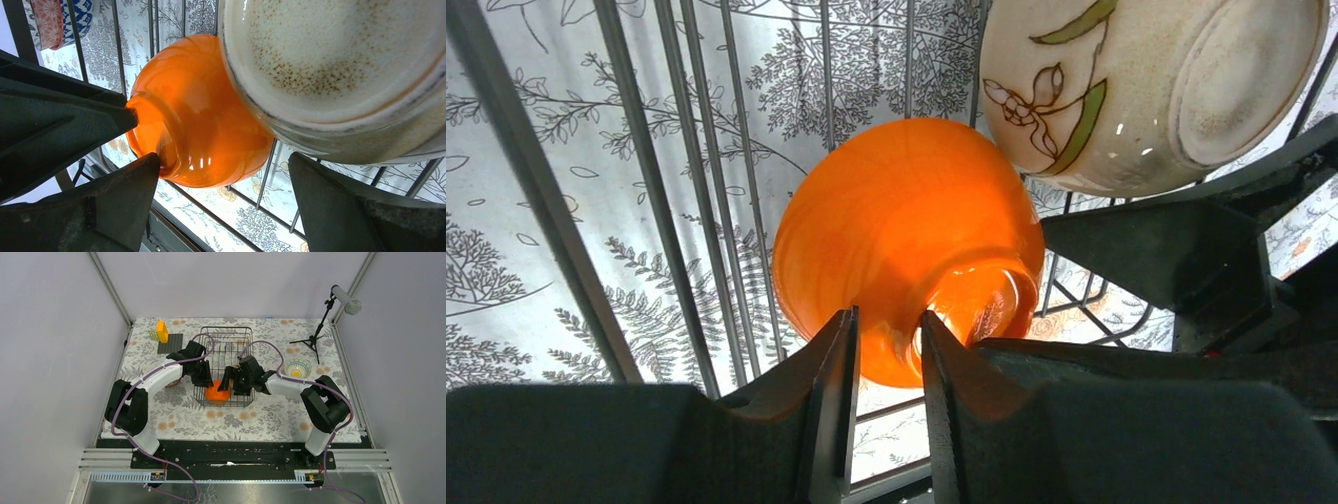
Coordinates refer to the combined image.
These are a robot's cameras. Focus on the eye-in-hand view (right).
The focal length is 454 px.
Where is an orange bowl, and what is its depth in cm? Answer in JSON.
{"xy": [908, 231], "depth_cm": 14.6}
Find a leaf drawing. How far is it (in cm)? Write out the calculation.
Location: (1085, 125)
Endpoints: (1057, 174), (1106, 79)
Size in pixels = √((1106 - 1057)² + (174 - 79)²) = 107 px
Physical size ≈ 3.6 cm
Depth = focal length · physical size / size in pixels = 454 · 3.6 / 107 = 15.3 cm
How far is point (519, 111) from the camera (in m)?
0.144
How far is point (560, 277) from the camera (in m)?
0.174
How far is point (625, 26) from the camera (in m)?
0.144
